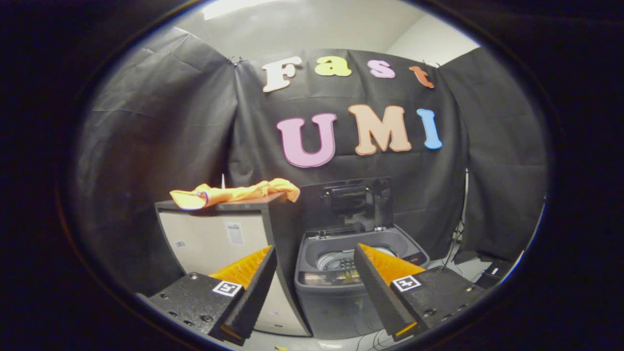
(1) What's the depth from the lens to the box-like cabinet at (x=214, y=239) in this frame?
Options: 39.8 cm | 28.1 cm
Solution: 28.1 cm
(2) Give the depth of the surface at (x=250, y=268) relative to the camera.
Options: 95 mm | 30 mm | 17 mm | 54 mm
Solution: 95 mm
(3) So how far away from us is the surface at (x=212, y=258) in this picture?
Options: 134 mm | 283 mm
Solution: 283 mm
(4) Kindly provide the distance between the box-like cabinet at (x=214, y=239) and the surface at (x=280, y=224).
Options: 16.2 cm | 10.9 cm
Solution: 16.2 cm
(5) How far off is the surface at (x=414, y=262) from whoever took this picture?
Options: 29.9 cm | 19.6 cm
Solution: 29.9 cm
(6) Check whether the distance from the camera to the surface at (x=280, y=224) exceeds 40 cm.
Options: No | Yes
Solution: No
